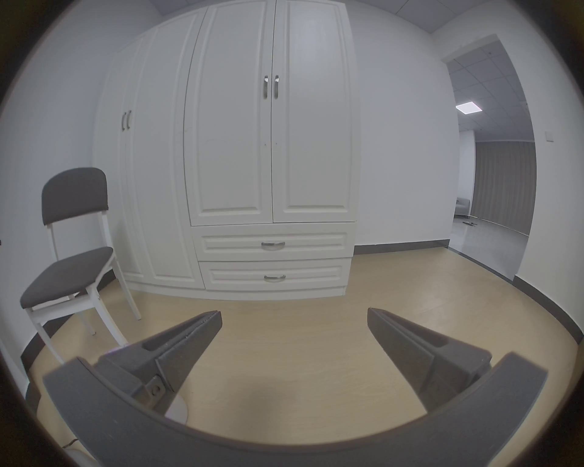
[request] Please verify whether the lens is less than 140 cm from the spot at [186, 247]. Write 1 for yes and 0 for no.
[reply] 1
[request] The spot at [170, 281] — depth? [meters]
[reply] The spot at [170, 281] sits about 0.772 m away.
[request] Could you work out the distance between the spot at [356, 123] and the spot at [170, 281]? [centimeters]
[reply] Estimated: 129.3 cm.
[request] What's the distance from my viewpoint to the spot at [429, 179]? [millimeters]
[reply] About 1218 mm from the camera.
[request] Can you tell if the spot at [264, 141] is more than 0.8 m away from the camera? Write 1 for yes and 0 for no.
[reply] 0
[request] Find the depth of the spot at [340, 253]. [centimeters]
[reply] That's 77.0 cm.
